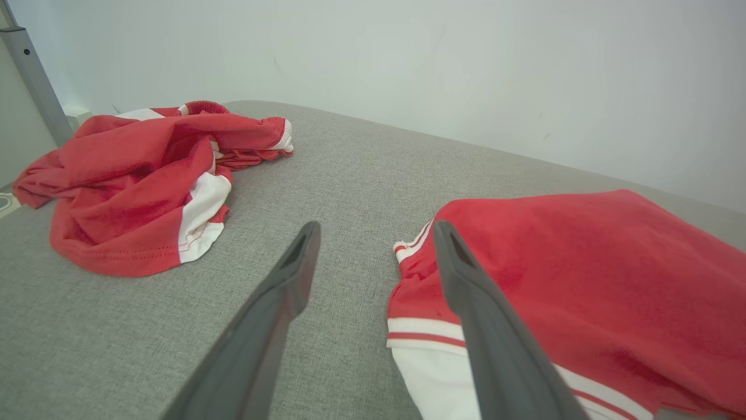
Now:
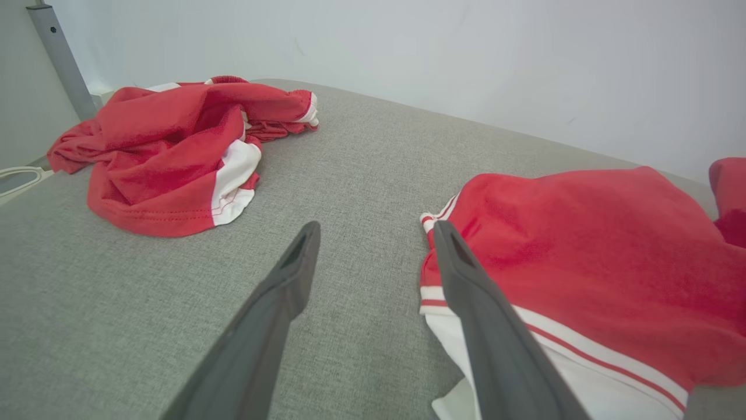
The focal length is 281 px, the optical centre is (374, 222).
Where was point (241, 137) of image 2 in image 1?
[210, 169]
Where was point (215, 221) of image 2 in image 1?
[182, 259]
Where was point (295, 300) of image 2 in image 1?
on the gripper
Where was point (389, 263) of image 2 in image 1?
[361, 296]
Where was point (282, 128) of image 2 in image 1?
[255, 156]
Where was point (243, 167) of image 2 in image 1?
[211, 201]
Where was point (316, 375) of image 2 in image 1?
out of view
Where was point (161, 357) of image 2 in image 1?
[121, 408]
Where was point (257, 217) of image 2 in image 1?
[226, 252]
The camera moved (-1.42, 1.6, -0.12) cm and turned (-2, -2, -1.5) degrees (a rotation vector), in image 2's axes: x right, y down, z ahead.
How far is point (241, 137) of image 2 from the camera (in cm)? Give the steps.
Match in image 1: (210, 169)
Lens distortion: small
With the camera's turn undone = (210, 169) rotated by (2, 2, 1.5) degrees = (223, 156)
Parallax in y = 156 − 137 = 19 px
Pixels from centre = 156 − 222 = -66 px
Depth = (focal length × move down − pixels from centre × move ahead) / parallax = (281 × 1.6 − (-66) × (-0.12)) / 19 = (449.6 − 7.92) / 19 = 441.68 / 19 = 23.2 cm
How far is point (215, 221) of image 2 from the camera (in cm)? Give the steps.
Match in image 1: (182, 259)
Lens distortion: small
With the camera's turn undone = (182, 259) rotated by (2, 2, 1.5) degrees = (196, 244)
Parallax in y = 244 − 221 = 23 px
Pixels from centre = 244 − 222 = 22 px
Depth = (focal length × move down − pixels from centre × move ahead) / parallax = (281 × 1.6 − 22 × (-0.12)) / 23 = (449.6 − (-2.64)) / 23 = 452.24 / 23 = 19.7 cm
